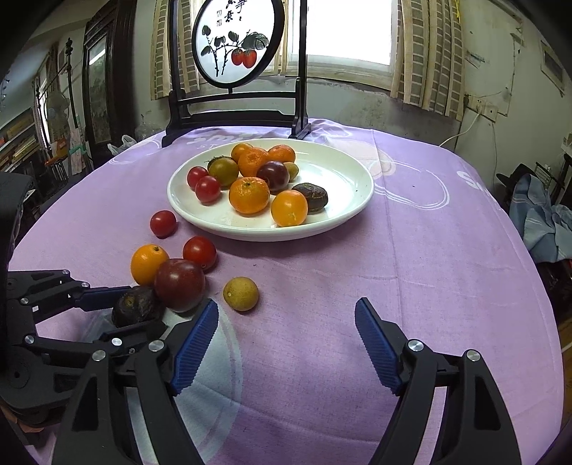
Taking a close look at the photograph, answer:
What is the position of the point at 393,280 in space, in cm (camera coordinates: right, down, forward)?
(9.5, 3.3, 17.9)

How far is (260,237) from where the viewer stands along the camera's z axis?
0.177 m

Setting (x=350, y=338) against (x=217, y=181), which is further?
(x=217, y=181)

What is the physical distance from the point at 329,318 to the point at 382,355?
7.9 cm

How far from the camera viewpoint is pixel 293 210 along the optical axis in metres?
0.195

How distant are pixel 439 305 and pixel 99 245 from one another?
37.8 cm

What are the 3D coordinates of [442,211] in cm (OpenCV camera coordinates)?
(21.4, -4.4, 24.8)

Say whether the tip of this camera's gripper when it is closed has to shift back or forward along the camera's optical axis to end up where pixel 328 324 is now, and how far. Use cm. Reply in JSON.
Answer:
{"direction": "forward", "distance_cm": 2.3}

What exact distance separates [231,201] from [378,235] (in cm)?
16.0

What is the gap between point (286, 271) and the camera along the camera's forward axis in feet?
0.616

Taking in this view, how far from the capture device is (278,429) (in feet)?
0.317

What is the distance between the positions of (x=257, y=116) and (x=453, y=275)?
0.480 meters

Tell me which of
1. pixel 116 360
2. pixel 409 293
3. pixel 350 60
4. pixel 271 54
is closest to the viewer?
pixel 116 360

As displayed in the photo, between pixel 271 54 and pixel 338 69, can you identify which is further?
pixel 338 69

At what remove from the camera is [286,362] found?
0.131 meters

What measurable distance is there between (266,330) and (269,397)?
49 millimetres

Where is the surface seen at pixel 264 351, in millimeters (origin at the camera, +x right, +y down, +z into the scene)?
(-15, 73, 136)

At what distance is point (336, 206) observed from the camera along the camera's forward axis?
9.64 inches

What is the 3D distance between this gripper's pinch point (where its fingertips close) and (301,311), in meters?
0.036

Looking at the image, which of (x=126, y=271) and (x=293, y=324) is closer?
(x=293, y=324)

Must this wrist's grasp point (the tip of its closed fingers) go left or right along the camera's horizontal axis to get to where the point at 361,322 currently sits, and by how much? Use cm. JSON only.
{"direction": "right", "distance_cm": 3.8}

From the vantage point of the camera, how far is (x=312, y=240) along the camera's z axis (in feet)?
0.704

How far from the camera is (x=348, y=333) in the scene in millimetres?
146

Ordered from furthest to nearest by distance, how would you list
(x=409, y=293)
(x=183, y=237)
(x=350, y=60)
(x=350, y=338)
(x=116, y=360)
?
(x=350, y=60)
(x=183, y=237)
(x=409, y=293)
(x=350, y=338)
(x=116, y=360)

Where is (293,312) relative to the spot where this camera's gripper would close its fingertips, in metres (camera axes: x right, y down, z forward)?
(0.004, 0.015, 0.030)

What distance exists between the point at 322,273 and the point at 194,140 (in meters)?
0.455

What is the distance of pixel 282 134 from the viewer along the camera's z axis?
453 millimetres
